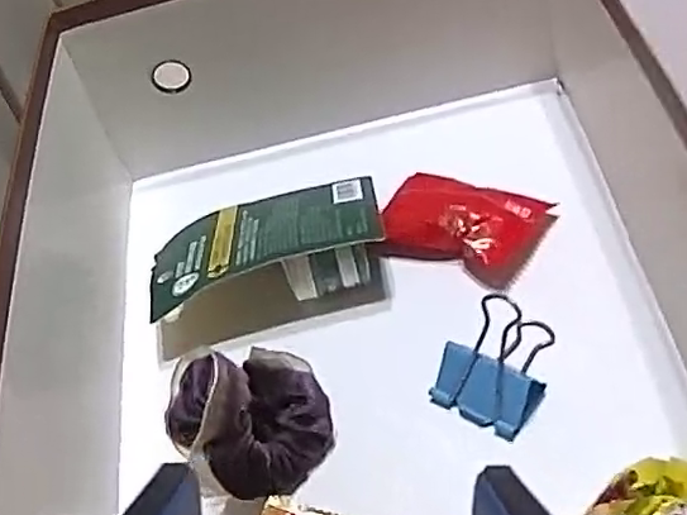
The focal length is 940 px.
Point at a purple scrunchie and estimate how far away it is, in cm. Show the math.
Pixel: (261, 419)
Endpoints: (193, 360), (313, 470)
Span in pixels = sqrt((313 - 193)^2 + (470 - 360)^2) = 163 px
Physical span: about 6.5 cm
Distance = focal length * physical span / span in pixels = 940 * 6.5 / 163 = 37.5 cm
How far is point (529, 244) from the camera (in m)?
0.420
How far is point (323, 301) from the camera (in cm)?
42.5
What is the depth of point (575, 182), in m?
0.437
